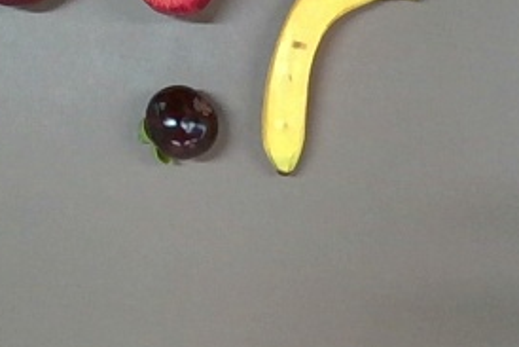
To slide the small dark fruit near (180, 124) horizontally in the image until it touches the banana, which way does the small dark fruit near (180, 124) move, right or left? right
If a horizontal line swept up the image from its bottom edge, which would it touch first, the banana or the small dark fruit near (180, 124)? the small dark fruit
When pixel columns are numbered from the left, which object has the smaller column index, the small dark fruit near (180, 124) or the banana? the small dark fruit
